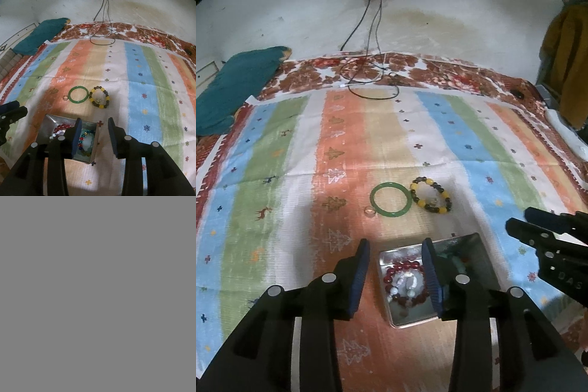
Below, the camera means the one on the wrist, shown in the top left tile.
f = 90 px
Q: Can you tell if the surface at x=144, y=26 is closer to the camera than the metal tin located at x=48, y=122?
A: No
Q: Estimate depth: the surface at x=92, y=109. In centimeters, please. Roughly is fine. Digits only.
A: 29
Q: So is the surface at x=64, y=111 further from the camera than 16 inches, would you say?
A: No
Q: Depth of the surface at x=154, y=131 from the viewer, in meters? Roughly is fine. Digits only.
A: 0.23
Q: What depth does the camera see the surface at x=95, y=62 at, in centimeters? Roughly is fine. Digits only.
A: 42
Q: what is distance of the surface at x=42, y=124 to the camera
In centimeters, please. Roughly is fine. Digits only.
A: 20
